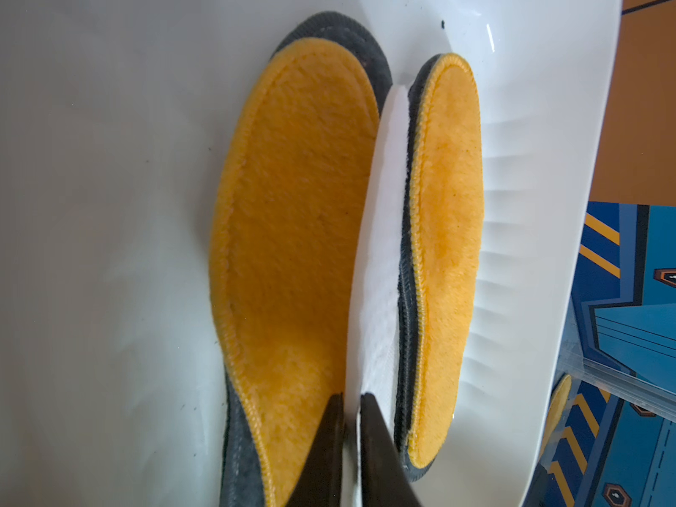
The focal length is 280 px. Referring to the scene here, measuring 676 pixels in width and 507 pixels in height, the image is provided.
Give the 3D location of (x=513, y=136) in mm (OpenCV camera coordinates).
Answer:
(121, -76, 188)

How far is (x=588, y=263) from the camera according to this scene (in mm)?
427

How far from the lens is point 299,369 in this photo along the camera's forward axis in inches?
4.58

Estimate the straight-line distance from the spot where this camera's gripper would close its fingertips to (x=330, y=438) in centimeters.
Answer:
2.6

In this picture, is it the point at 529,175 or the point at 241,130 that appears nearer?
the point at 241,130

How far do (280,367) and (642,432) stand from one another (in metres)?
0.91

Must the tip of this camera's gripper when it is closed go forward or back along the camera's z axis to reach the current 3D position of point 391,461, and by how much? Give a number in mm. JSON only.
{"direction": "back", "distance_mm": 28}

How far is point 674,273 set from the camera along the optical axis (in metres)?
0.34

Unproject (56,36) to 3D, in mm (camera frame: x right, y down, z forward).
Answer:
(-77, -56, 81)

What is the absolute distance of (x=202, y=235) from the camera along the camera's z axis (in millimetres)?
113

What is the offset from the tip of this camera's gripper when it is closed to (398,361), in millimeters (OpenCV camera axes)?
(33, 14, 82)

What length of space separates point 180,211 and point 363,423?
0.302 feet

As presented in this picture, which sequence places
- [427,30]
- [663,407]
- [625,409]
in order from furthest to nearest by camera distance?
[625,409], [663,407], [427,30]

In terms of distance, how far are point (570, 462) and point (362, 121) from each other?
2.970 ft

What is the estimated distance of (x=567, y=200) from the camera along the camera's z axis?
172 mm

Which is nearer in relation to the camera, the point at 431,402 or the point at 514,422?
the point at 431,402

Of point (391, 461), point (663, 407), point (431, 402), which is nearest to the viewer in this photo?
point (391, 461)

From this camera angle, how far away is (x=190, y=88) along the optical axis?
0.10 metres

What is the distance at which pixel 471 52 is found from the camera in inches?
7.00

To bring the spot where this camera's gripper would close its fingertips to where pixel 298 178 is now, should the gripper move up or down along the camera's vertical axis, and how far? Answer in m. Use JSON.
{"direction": "up", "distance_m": 0.075}

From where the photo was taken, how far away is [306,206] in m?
0.11

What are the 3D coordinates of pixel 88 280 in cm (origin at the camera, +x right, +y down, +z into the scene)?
(-8.0, 0.8, 9.6)

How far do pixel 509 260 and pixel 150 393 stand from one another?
22.3 cm

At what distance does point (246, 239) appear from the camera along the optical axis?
0.10 meters

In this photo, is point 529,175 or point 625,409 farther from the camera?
point 625,409

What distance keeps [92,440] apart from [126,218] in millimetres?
75

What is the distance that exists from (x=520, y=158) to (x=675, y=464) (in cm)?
81.5
